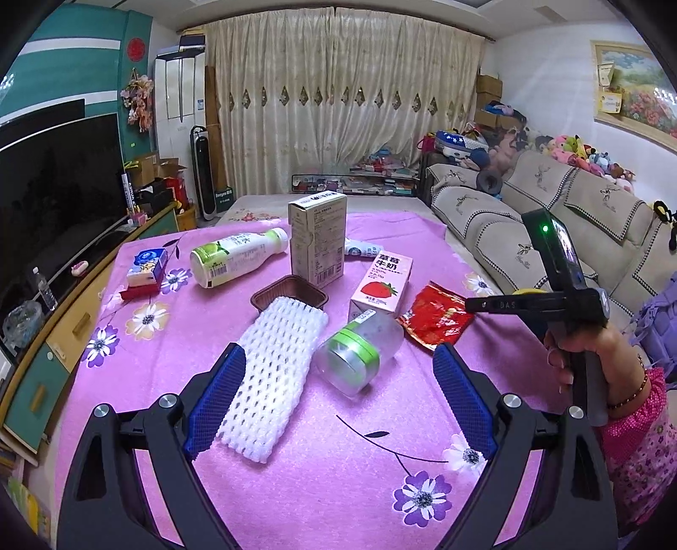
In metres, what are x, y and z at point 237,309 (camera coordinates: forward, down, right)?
(0.300, 0.037, -0.120)

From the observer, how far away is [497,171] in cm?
180.7

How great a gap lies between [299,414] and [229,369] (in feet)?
0.434

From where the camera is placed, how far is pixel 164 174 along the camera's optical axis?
5.576 ft

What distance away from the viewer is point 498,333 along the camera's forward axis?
277mm

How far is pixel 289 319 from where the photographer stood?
227 millimetres

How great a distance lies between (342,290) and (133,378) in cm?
27.7

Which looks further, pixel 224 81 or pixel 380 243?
pixel 224 81

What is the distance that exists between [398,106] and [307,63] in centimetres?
105.9

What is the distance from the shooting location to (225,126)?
2244mm

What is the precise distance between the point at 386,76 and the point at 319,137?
1007mm

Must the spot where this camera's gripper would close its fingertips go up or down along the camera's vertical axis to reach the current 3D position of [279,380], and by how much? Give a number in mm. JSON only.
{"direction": "down", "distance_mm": 46}

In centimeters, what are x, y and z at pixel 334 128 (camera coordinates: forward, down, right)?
(243.9, -159.5, -2.2)

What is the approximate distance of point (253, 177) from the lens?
2.607m

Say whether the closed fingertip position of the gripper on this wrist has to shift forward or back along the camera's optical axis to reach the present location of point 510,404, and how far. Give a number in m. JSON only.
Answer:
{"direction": "back", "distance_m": 0.069}

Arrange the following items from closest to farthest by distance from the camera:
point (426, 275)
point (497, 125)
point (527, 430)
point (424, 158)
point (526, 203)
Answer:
point (527, 430) < point (426, 275) < point (526, 203) < point (497, 125) < point (424, 158)

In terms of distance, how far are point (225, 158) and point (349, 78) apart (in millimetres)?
1568

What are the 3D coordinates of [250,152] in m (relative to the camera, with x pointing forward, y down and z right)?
(2.444, -1.343, -0.916)

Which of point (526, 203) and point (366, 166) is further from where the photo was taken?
point (366, 166)

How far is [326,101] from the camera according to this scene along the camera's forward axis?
7.357 ft

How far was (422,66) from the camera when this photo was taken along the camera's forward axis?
1.921 meters

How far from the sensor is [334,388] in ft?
0.722

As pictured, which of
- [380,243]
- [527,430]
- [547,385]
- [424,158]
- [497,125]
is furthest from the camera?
[424,158]

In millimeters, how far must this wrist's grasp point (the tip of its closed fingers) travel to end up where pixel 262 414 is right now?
92

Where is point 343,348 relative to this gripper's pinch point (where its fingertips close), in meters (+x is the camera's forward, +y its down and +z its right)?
(0.070, 0.020, 0.006)

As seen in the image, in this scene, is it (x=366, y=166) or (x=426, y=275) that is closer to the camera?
(x=426, y=275)

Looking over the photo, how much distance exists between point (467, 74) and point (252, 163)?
2610 mm
